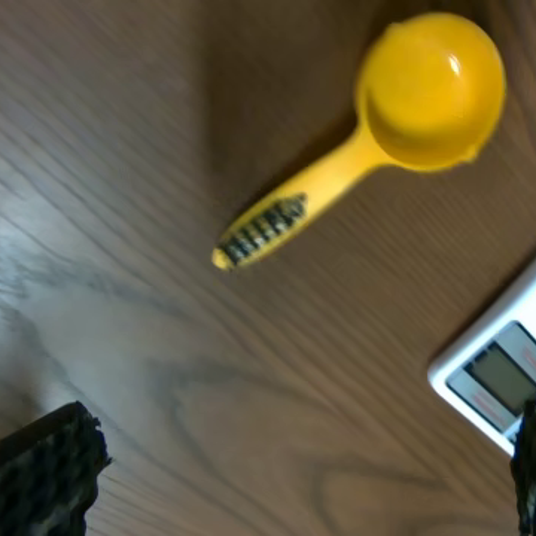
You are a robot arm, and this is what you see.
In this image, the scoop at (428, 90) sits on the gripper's right.
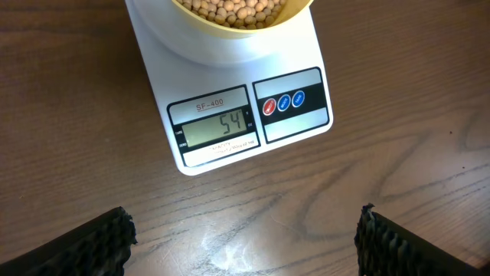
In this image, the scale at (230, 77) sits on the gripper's left.
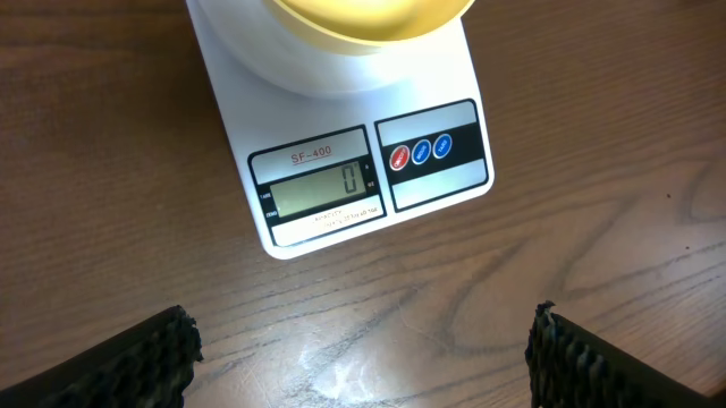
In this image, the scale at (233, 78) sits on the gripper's left.
